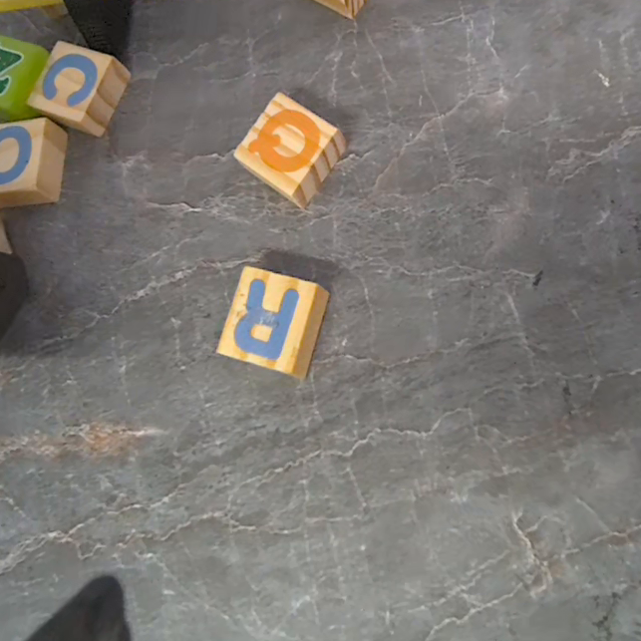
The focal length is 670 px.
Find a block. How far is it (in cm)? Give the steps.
Location: (272, 329)
Opposite edges: (231, 307), (318, 334)
Size in the image = √((318 − 231)² + (334 − 307)²) = 91 px
Actual size ≈ 3.2 cm
Depth = focal length × actual size ÷ size in the image = 670 × 3.2 ÷ 91 = 23.6 cm
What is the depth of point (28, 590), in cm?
23.2
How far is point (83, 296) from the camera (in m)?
0.261
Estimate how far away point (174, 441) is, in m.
0.238
